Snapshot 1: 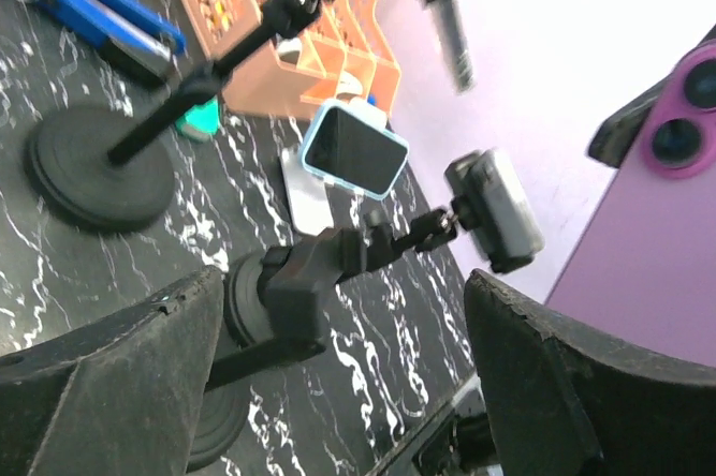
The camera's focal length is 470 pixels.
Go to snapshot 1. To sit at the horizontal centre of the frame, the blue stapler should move right.
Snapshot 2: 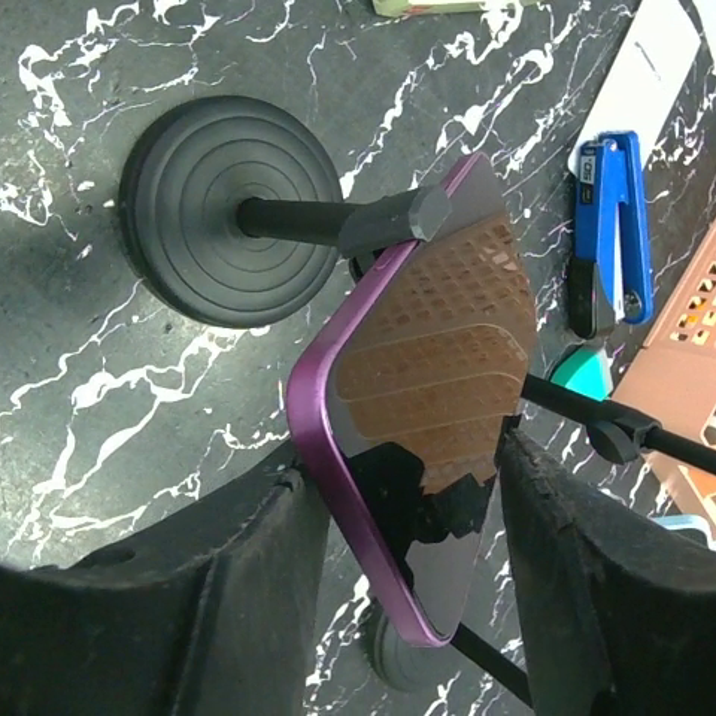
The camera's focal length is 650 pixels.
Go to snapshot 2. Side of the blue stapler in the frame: right.
